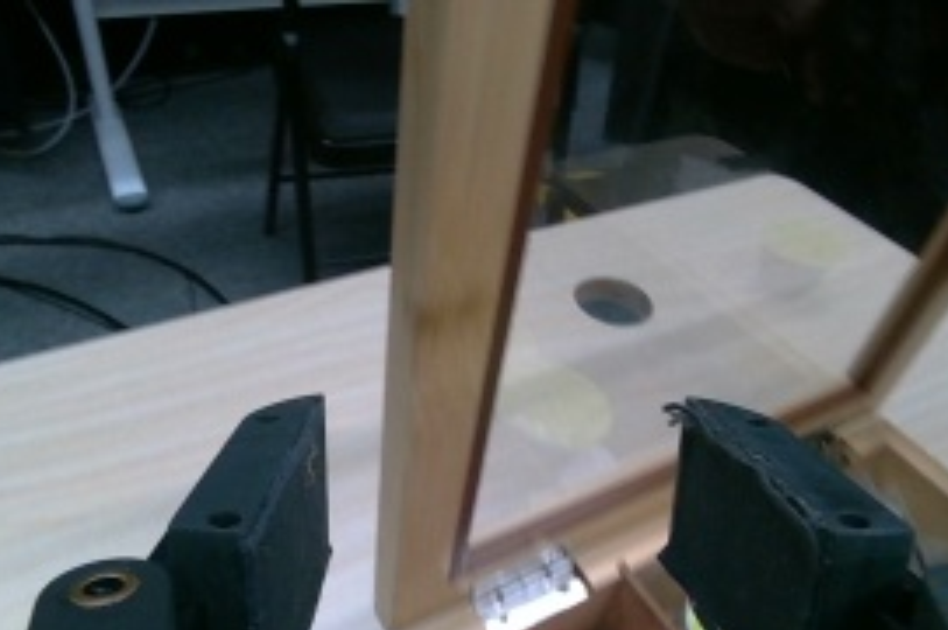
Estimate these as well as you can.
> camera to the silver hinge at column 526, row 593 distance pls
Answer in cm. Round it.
24 centimeters
